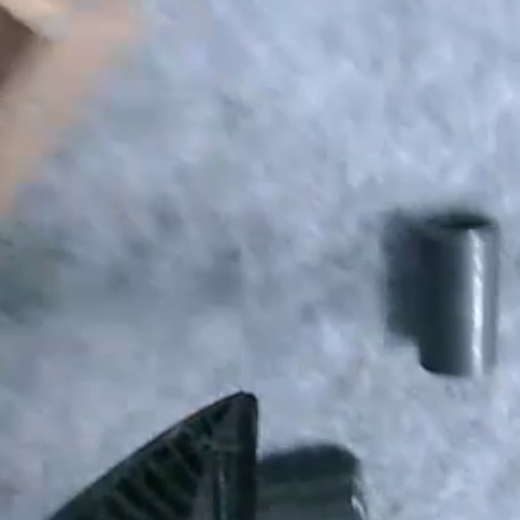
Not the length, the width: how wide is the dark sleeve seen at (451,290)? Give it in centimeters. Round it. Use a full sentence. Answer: To fit around the dark sleeve seen at (451,290), the fingers should spread 2 centimeters.
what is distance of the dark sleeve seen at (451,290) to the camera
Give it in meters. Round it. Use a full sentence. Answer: The dark sleeve seen at (451,290) lies at roughly 0.17 meters from the camera.
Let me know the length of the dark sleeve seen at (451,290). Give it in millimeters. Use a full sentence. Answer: The longest measurement of the dark sleeve seen at (451,290) is around 37 millimeters.
